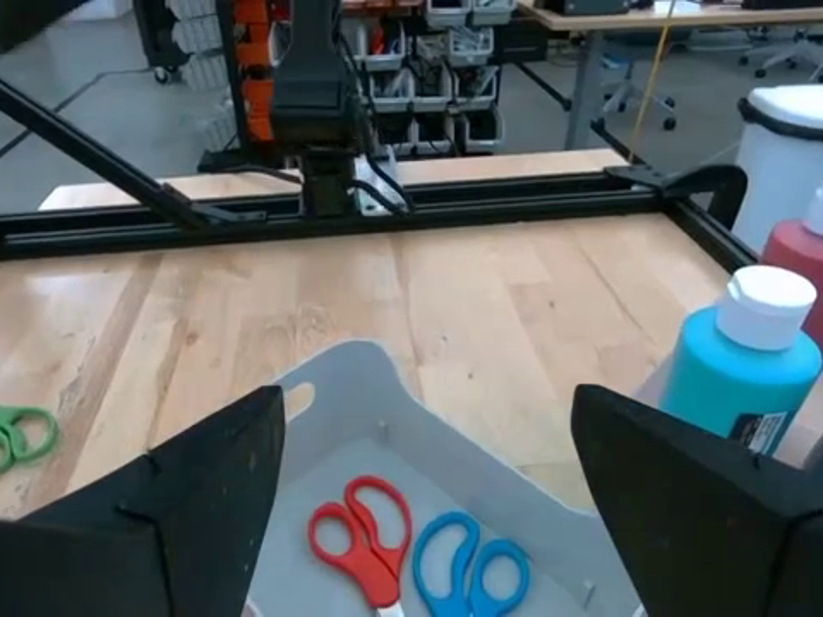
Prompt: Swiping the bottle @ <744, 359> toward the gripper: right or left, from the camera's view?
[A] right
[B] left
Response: B

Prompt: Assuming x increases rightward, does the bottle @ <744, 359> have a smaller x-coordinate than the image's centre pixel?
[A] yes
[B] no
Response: B

